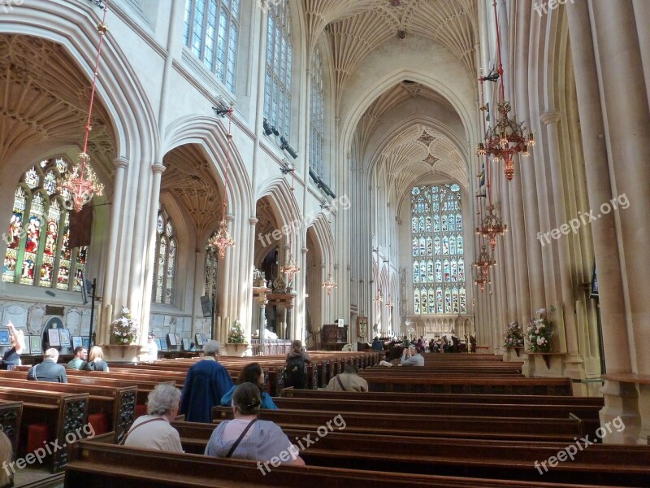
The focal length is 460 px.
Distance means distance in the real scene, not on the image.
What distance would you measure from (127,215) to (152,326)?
337 inches

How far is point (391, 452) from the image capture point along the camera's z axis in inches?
92.1

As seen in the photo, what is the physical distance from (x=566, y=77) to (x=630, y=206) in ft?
14.7

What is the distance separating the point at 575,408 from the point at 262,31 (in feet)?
50.5

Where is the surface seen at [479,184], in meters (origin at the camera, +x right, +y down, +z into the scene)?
(6.70, -2.59, 19.75)

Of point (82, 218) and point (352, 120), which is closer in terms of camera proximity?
point (82, 218)

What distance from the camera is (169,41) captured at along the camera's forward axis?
11094 mm

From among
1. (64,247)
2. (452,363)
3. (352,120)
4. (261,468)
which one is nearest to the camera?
(261,468)

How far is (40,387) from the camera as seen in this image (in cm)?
477

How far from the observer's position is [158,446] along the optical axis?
2.32 m

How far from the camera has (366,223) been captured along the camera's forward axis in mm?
28531

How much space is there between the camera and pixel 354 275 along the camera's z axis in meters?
26.3

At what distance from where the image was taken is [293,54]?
64.1 ft

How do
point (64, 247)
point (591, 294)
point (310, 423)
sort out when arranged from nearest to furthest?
point (310, 423) → point (591, 294) → point (64, 247)

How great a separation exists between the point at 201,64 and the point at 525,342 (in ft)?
35.2

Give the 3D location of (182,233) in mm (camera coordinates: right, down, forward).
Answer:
(-6157, -474, 19688)

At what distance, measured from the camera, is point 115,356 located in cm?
905

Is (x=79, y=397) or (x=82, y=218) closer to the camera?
(x=79, y=397)

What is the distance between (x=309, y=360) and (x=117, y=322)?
439 centimetres

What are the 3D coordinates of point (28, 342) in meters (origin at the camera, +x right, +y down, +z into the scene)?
(-7.92, 2.62, 12.20)

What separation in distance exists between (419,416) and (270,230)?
66.9ft

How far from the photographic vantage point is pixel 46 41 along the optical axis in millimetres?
8844
